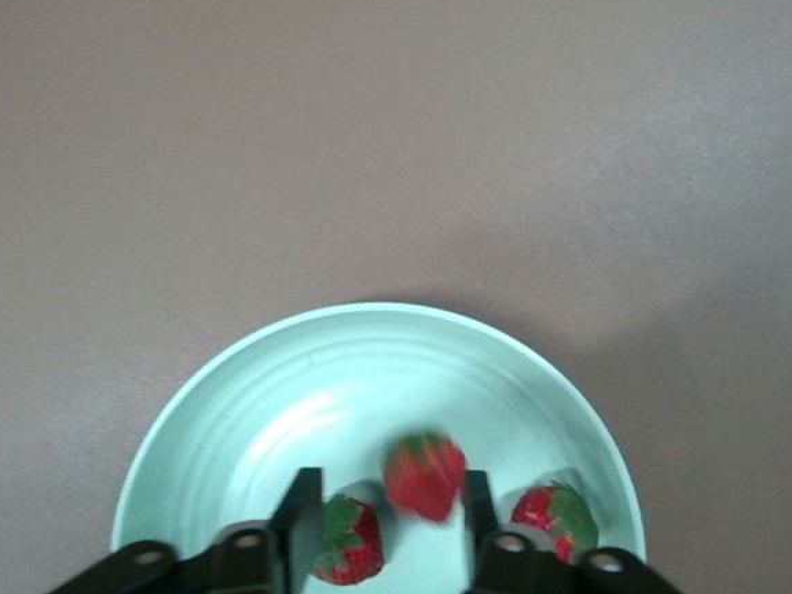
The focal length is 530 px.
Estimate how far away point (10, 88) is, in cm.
22.3
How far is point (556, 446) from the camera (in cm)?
21.1
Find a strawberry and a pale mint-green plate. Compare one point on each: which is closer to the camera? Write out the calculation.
Strawberry: pixel (352, 557), depth ≈ 19.3 cm
Pale mint-green plate: pixel (325, 385), depth ≈ 21.7 cm
Depths: 19.3 < 21.7
Closer: strawberry
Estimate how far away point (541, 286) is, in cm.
22.2
